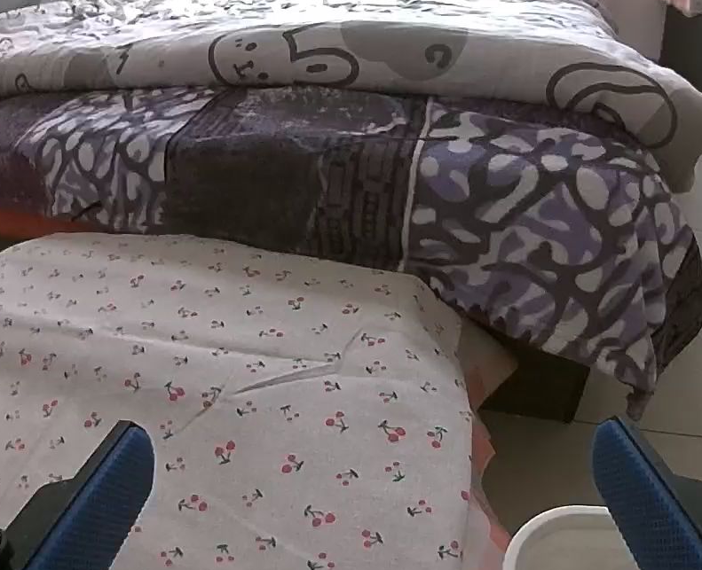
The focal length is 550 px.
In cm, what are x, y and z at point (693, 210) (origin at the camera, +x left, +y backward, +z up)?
(-79.0, -108.0, 17.1)

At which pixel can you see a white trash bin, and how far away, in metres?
[540, 540], 0.275 metres

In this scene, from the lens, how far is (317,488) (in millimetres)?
303

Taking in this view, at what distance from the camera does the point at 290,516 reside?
0.289 metres

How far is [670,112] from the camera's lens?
0.489 m

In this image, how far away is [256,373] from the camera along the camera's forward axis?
37.8 cm

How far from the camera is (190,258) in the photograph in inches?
19.81

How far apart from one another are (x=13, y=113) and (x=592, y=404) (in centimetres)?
98.0

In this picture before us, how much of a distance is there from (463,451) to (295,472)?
4.09 inches

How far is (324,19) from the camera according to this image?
2.062 feet

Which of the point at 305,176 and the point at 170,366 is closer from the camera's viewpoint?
the point at 170,366

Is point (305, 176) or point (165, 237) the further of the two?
point (165, 237)

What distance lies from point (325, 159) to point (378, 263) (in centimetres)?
11.1

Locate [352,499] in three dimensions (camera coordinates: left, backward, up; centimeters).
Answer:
(0.0, -29.6, -12.2)

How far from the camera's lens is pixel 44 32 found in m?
1.434

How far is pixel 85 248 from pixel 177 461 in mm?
313

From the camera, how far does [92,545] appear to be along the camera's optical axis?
80 mm

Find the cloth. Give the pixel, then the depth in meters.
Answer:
[225,398], 0.359 meters

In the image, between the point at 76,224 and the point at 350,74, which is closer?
the point at 350,74
